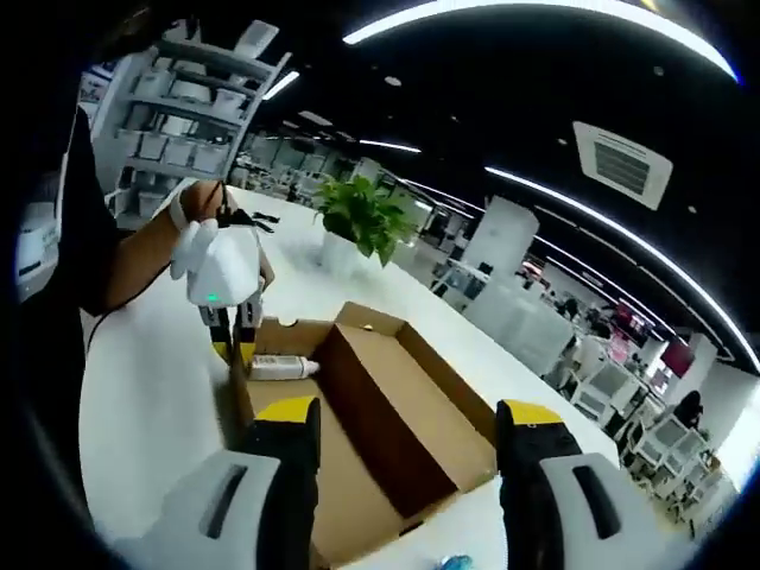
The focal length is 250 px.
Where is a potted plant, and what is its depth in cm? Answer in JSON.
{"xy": [362, 220], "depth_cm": 73.7}
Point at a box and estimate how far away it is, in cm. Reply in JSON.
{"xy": [407, 432], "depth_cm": 24.9}
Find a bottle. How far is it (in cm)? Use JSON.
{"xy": [270, 367], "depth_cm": 29.9}
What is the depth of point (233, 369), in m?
0.256
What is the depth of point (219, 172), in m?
1.731
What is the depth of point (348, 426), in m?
0.308
